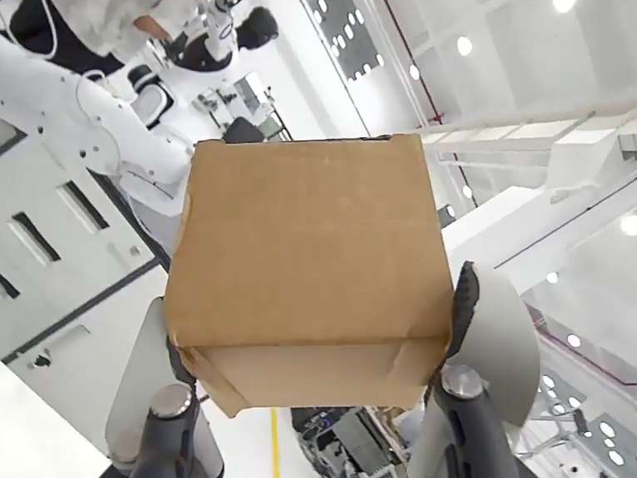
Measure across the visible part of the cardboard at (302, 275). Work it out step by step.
Real size ≈ 7.3 cm
Edges: (168, 280), (448, 271)
Size in pixels = √((448 − 168)² + (280 − 271)²) = 280 px
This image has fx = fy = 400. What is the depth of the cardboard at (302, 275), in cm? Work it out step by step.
Distance = focal length × real size / size in pixels = 400 × 7.3 / 280 = 10.4 cm
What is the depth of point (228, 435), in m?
2.710
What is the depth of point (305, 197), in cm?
11.7
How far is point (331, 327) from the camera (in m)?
0.100
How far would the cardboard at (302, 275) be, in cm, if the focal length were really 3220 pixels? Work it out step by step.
Distance = focal length × real size / size in pixels = 3220 × 7.3 / 280 = 84.0 cm
